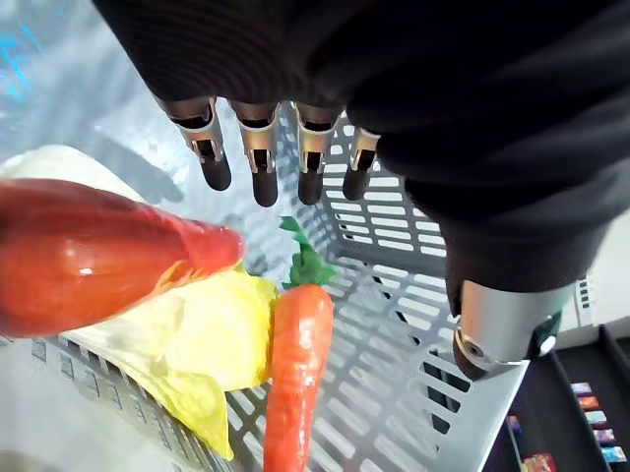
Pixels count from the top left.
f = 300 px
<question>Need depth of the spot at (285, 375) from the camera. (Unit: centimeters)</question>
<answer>20.1</answer>
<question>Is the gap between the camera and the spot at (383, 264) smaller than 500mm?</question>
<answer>Yep.</answer>
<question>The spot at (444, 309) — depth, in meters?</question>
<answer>0.275</answer>
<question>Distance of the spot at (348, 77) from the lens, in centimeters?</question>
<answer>6.5</answer>
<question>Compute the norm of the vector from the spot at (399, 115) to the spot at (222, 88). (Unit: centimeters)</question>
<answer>5.7</answer>
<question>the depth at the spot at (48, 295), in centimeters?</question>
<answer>7.2</answer>
